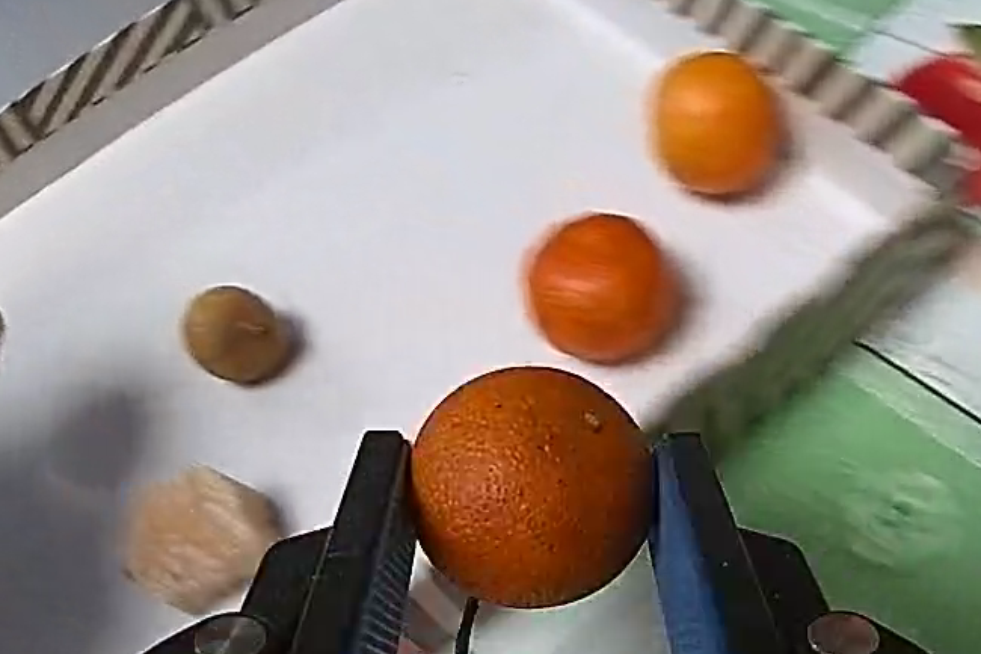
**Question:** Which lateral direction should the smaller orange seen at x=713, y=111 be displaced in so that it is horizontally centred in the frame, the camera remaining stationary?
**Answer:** left

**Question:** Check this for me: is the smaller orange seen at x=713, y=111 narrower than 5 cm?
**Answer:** Yep.

